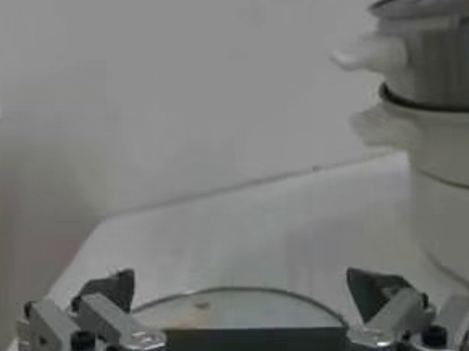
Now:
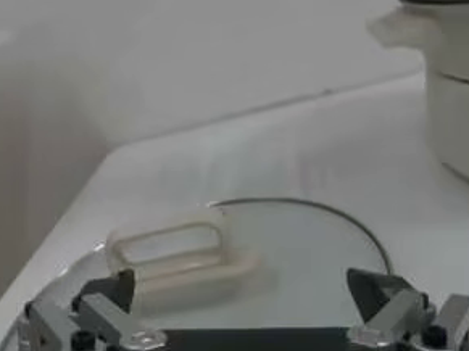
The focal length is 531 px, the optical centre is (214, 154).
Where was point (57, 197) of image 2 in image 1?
[41, 269]
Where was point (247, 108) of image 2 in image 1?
[235, 184]
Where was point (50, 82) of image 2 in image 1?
[39, 155]
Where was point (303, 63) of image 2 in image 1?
[291, 141]
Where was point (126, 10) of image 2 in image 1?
[117, 87]
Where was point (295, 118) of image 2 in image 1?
[282, 197]
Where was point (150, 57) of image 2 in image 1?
[140, 132]
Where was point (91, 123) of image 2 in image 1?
[78, 196]
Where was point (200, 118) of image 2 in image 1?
[188, 193]
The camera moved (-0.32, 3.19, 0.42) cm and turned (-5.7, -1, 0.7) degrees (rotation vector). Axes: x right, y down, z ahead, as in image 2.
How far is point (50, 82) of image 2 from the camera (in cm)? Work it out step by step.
Same point in image 1: (39, 155)
Lens distortion: small
Corrected for the turn = (39, 155) rotated by (5.7, 1, -0.7) degrees = (48, 104)
Parallax in y = 104 - 82 = 22 px
Pixels from centre = 104 - 154 = -50 px
Depth = (focal length * move down - pixels from centre * move ahead) / parallax = (531 * 3.19 - (-50) * 0.42) / 22 = (1693.89 - (-21)) / 22 = 1714.89 / 22 = 77.9 cm
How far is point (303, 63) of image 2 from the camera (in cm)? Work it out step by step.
Same point in image 1: (291, 141)
Lens distortion: small
Corrected for the turn = (291, 141) rotated by (5.7, 1, -0.7) degrees = (301, 87)
Parallax in y = 87 - 63 = 24 px
Pixels from centre = 87 - 154 = -67 px
Depth = (focal length * move down - pixels from centre * move ahead) / parallax = (531 * 3.19 - (-67) * 0.42) / 24 = (1693.89 - (-28.14)) / 24 = 1722.03 / 24 = 71.8 cm
